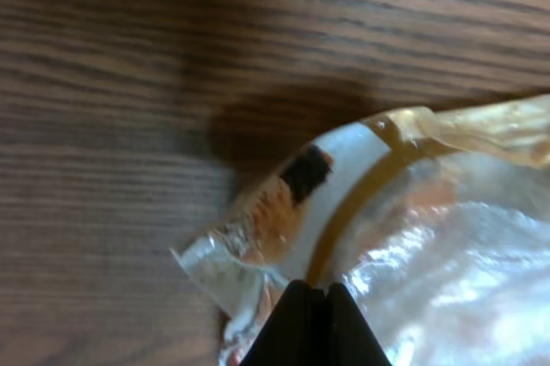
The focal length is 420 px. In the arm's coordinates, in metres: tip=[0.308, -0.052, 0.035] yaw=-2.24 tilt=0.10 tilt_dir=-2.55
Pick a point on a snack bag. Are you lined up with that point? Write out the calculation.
Snack bag: at (512, 222)
Going straight down, the gripper lands at: (306, 242)
Error right in the image ≈ 0.066 m
Error up in the image ≈ -0.006 m (measured parallel to the ground, though from here the point appears above the landing spot)
Image right, in the arm's axes = (cos(yaw), sin(yaw)) = (cos(-2.24), sin(-2.24)) = (-0.620, -0.784)
Image up, in the arm's axes = (-sin(yaw), cos(yaw)) = (0.784, -0.620)
Move = error right * image right + error up * image up = 0.066 * (-0.620, -0.784) + (-0.006) * (0.784, -0.620) = (-0.046, -0.048) m
Target = tip + move = (0.308, -0.052) + (-0.046, -0.048) = (0.262, -0.100) m
Length of the move = sqrt((-0.046)^2 + (-0.048)^2) = 0.066 m
Lined up (within 0.02 m)? 0.066 >= 0.02, so no
